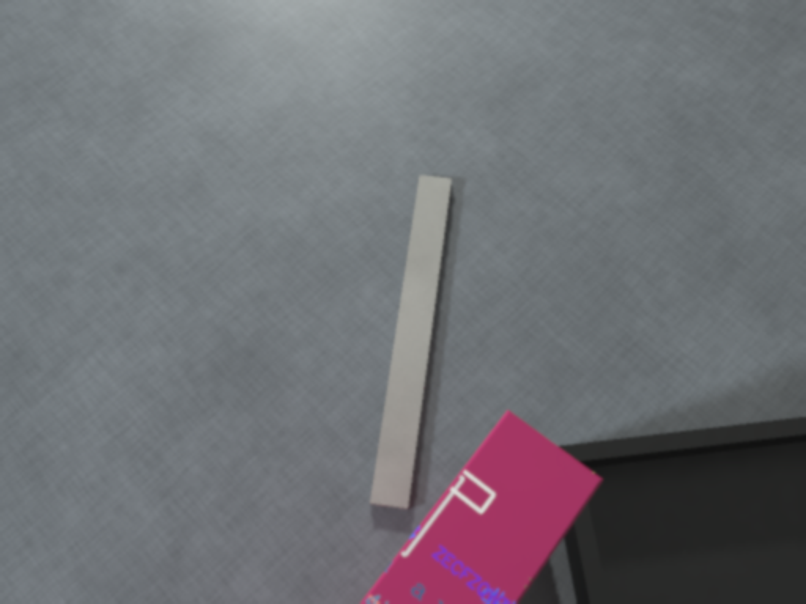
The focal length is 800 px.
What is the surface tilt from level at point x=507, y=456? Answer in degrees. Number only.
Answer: 0
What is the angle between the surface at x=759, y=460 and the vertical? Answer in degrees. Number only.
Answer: 90
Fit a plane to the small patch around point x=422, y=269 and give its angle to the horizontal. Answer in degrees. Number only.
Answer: 0
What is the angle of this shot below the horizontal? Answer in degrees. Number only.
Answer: 66
